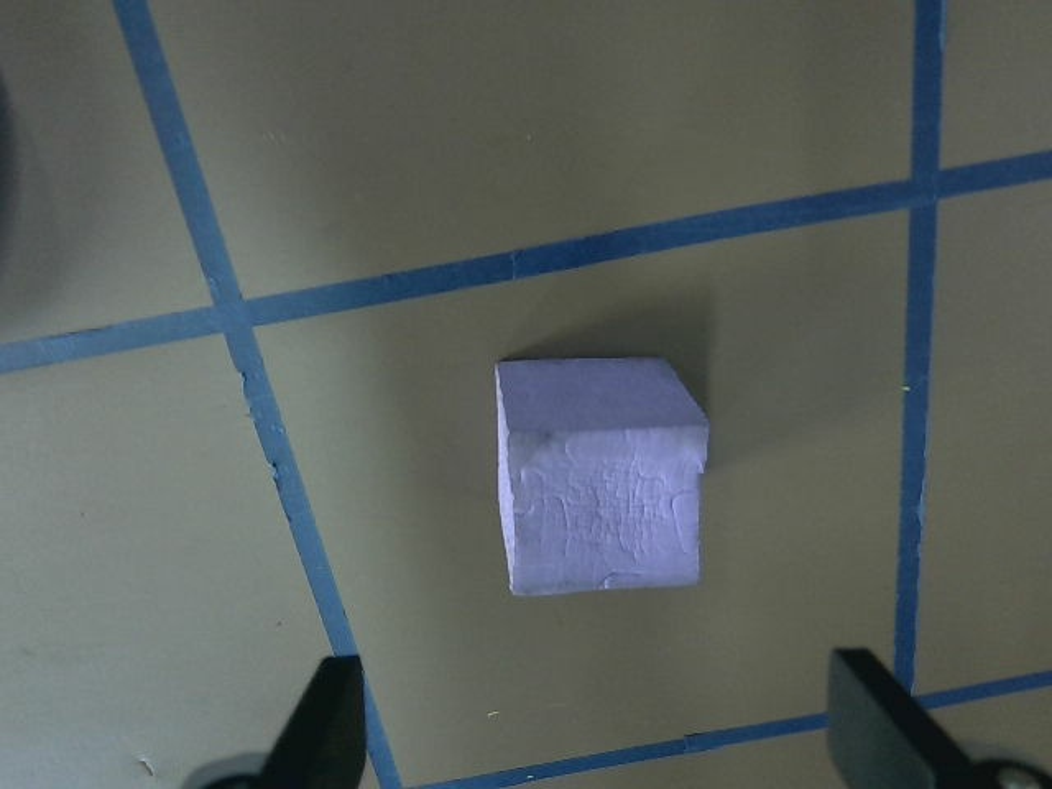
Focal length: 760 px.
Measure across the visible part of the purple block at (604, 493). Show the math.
Real size ≈ 7.9 cm
Edge pixels: (601, 359), (607, 589)
Apparent size = √((607 − 601)² + (589 − 359)²) = 230 px
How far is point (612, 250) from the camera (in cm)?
26.1
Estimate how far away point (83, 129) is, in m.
0.235
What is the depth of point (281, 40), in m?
0.229
